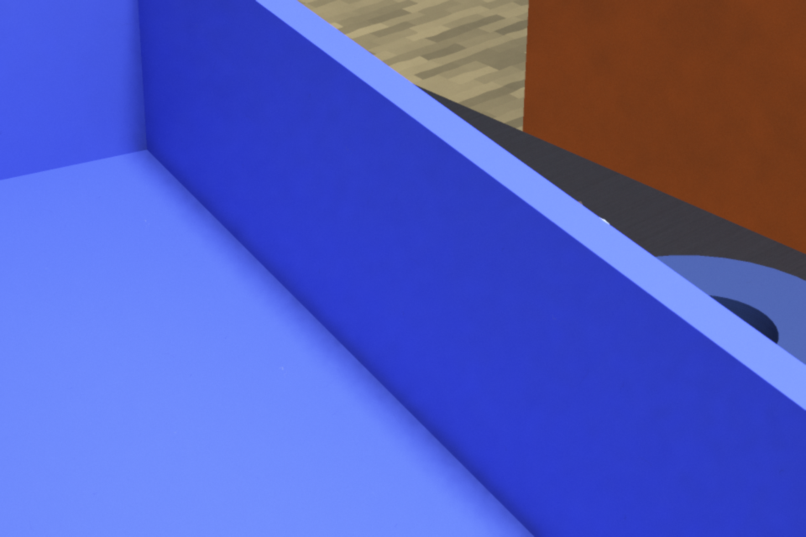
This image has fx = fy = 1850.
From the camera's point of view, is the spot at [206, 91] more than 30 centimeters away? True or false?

true

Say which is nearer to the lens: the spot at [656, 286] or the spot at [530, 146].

Between the spot at [656, 286] and the spot at [530, 146], the one more in the foreground is the spot at [656, 286].

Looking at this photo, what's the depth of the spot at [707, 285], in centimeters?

The camera depth at the spot at [707, 285] is 43.6 centimeters.

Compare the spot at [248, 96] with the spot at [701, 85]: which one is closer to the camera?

The nearer to the camera, of the spot at [248, 96] and the spot at [701, 85], is the spot at [248, 96].

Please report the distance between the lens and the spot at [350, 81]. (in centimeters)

The distance from the camera to the spot at [350, 81] is 40.5 centimeters.

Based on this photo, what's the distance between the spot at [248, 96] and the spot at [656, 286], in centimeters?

The 3D distance between the spot at [248, 96] and the spot at [656, 286] comes to 16.7 centimeters.

